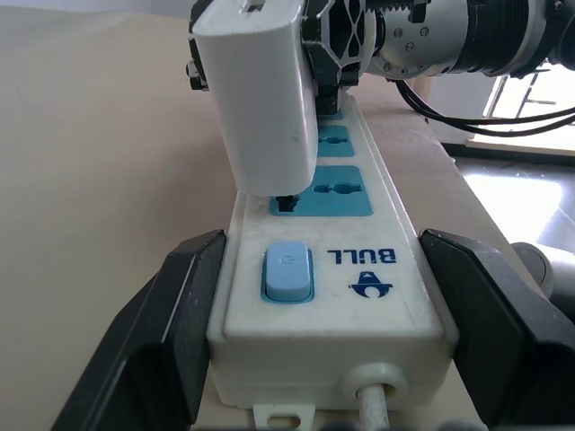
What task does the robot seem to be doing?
Plugging in or unplugging a white adapter

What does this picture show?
A robot's dark gripper fingers are on either side of a white BULL power strip on a table, while another robotic arm holds a white plug or adapter over its blue sockets.

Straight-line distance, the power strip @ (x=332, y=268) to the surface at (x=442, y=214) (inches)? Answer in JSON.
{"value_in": 4.2}

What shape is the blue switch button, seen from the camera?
Rounded rectangle

